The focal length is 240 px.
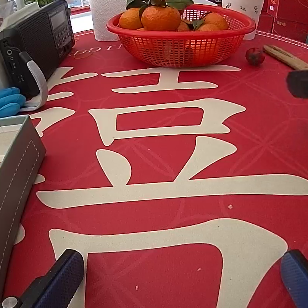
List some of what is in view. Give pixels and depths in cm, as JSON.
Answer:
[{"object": "round red desk", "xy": [172, 192], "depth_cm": 13.7}]

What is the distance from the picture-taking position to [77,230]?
0.125 m

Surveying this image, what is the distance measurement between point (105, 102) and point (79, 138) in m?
0.049

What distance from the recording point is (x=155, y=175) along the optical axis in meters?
0.146

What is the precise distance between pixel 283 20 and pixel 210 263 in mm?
1418

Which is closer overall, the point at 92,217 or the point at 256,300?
the point at 256,300

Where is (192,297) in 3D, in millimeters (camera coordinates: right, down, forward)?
(17, 67, 94)

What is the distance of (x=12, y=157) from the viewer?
0.126m

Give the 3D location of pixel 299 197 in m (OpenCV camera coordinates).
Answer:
(0.090, 0.025, 0.124)

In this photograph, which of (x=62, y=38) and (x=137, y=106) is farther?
(x=62, y=38)

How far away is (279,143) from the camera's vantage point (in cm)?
15.8

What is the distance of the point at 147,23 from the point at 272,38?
0.246m

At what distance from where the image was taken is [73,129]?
188 millimetres

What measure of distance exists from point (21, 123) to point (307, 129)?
0.731 ft

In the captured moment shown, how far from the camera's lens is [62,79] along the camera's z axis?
260 millimetres

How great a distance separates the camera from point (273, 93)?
8.05 inches

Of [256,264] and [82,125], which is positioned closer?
[256,264]

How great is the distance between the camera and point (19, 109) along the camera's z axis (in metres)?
0.211
